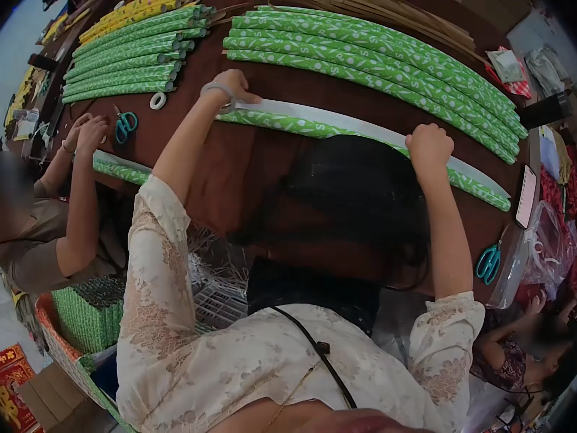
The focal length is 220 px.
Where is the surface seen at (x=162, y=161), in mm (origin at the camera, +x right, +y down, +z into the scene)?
(-176, -79, 268)

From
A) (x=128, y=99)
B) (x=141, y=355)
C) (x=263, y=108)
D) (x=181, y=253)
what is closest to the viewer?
(x=141, y=355)

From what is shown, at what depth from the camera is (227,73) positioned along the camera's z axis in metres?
0.321

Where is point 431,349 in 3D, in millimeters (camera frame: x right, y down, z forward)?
(192, 174, 207)

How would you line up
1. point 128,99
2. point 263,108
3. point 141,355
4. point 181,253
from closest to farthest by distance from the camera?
point 141,355
point 181,253
point 263,108
point 128,99

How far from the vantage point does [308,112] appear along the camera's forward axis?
382 mm

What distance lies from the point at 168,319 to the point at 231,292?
45.21 inches

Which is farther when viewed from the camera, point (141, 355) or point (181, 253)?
point (181, 253)

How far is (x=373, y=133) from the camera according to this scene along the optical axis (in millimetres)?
359

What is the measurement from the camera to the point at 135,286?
18.6 centimetres

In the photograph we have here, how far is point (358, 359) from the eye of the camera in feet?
0.733

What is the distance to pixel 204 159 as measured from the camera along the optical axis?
41.9 cm

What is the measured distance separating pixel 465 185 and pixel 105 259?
3.313 ft

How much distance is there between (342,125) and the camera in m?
0.363

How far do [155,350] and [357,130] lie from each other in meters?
0.425

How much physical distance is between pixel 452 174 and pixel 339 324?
1.150 ft

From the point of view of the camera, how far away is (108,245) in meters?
0.605

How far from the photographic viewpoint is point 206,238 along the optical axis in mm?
1229

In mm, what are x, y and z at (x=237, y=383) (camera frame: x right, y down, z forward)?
(-45, 151, 154)

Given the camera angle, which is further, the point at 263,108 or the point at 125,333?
the point at 263,108

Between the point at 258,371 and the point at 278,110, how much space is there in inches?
15.73

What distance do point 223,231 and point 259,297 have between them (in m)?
0.192
